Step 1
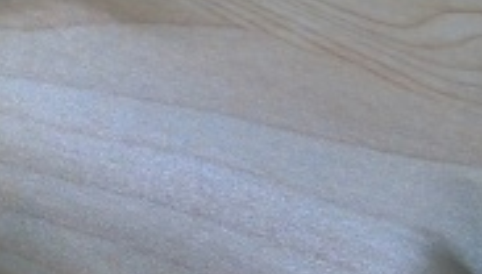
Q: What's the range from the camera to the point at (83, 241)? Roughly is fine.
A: ~99 mm
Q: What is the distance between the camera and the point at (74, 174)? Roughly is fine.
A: ~105 mm
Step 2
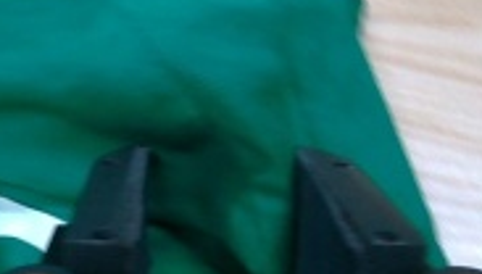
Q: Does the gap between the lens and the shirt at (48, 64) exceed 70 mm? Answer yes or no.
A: Yes
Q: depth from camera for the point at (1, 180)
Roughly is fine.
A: ~136 mm
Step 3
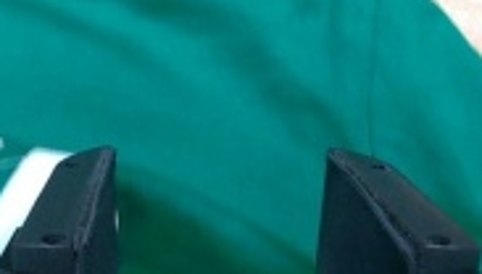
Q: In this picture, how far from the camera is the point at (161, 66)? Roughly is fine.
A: ~149 mm
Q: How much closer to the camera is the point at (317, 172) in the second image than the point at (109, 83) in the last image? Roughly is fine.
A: 50 mm
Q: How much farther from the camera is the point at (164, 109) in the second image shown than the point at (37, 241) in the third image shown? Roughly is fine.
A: 64 mm
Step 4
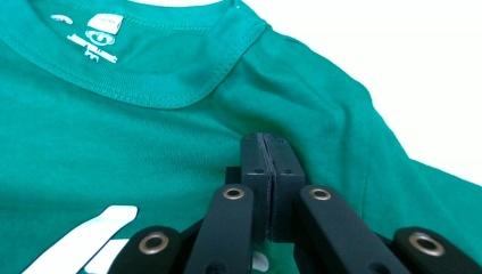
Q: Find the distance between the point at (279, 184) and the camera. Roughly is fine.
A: ~77 mm
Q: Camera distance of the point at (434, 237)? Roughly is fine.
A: ~55 mm
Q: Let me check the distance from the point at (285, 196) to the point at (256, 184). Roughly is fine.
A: ~10 mm
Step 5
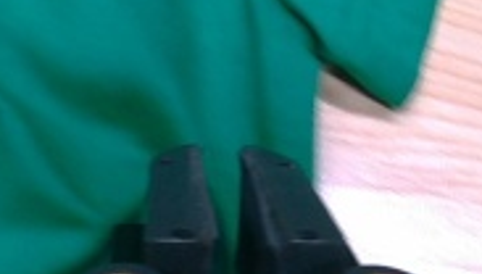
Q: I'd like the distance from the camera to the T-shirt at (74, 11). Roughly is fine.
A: ~122 mm
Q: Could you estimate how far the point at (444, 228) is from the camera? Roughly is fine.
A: ~129 mm
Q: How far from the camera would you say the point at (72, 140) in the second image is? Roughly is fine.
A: ~141 mm
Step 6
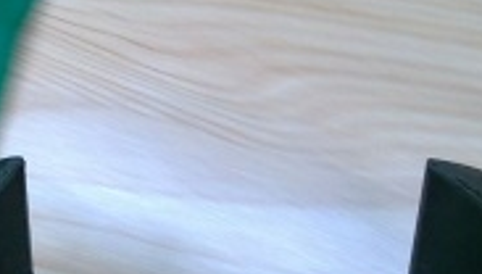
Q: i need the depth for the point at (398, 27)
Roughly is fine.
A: ~161 mm
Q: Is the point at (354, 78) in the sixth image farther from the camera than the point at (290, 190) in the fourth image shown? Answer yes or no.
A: Yes
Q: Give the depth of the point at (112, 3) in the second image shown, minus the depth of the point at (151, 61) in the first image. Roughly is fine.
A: 45 mm
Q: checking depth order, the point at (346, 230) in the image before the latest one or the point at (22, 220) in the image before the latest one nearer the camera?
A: The point at (22, 220) in the image before the latest one
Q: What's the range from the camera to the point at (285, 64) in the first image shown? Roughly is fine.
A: ~122 mm
